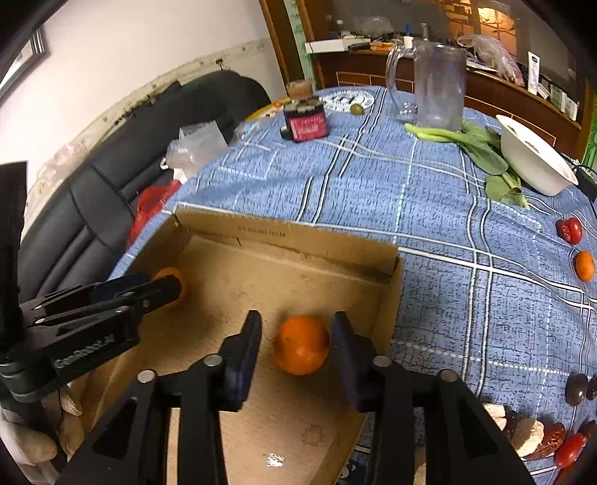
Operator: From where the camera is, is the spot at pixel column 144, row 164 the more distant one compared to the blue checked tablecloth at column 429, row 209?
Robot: yes
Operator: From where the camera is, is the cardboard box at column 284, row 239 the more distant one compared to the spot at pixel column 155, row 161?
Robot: no
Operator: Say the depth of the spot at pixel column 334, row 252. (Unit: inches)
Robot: 5.8 in.
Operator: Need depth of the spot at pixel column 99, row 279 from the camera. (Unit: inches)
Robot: About 27.3 in.
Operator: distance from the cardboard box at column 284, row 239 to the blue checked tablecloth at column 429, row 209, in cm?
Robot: Approximately 13.4 cm.
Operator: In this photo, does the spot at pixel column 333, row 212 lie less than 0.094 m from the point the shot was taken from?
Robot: no
